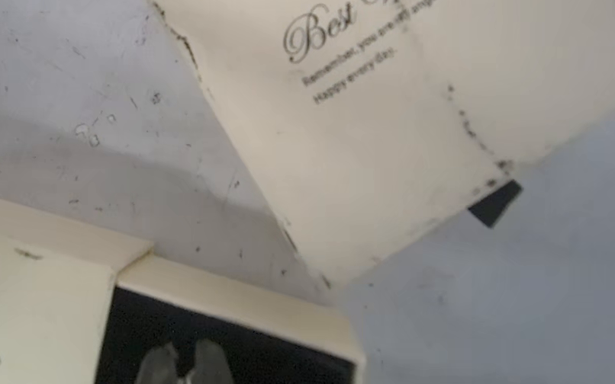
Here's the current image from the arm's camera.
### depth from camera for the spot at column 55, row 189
Looking through the camera, the spot at column 55, row 189 is about 14.1 centimeters away.

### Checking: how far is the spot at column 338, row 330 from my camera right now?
Looking through the camera, the spot at column 338, row 330 is about 12.9 centimeters away.

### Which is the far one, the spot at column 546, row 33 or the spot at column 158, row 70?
Of the two, the spot at column 546, row 33 and the spot at column 158, row 70, the farther is the spot at column 158, row 70.

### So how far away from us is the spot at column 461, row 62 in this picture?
In camera coordinates, the spot at column 461, row 62 has a depth of 11.0 centimeters.

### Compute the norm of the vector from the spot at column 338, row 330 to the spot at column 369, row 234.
The distance from the spot at column 338, row 330 to the spot at column 369, row 234 is 2.9 centimeters.

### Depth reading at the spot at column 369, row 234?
Measured from the camera, the spot at column 369, row 234 is 11.1 centimeters away.

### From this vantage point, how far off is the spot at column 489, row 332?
The distance from the camera to the spot at column 489, row 332 is 15.1 centimeters.

